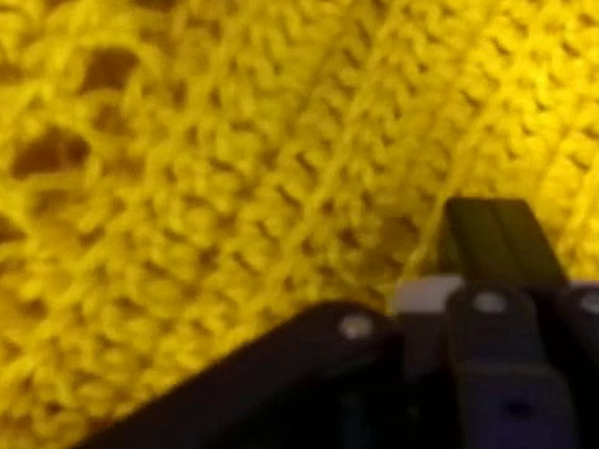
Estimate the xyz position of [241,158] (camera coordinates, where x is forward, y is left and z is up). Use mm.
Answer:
(168, 10, 12)

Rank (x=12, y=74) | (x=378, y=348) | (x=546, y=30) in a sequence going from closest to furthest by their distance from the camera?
(x=378, y=348), (x=12, y=74), (x=546, y=30)

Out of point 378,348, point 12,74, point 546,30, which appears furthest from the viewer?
point 546,30

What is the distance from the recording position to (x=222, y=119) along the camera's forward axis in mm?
168

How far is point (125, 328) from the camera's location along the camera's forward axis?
0.526ft

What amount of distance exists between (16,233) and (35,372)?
23 millimetres

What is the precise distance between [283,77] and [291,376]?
75 millimetres

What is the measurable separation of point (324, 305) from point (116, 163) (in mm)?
58

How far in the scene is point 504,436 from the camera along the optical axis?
0.307ft

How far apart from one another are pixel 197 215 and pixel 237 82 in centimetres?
2.5

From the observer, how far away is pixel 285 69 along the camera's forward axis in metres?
0.171

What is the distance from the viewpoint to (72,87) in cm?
16.2

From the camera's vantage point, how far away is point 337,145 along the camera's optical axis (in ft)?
0.563

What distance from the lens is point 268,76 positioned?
17.0 cm

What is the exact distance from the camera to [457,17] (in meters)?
0.181

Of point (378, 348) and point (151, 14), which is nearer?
point (378, 348)

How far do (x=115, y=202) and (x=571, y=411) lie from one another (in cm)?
9.0

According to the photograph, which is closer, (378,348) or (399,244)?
(378,348)

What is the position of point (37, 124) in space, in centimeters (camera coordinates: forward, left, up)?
(16.0, 4.4, 1.7)

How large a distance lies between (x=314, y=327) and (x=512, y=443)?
0.034m

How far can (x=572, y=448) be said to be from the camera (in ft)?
0.303

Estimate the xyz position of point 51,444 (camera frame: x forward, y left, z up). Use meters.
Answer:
(0.155, 0.039, -0.035)
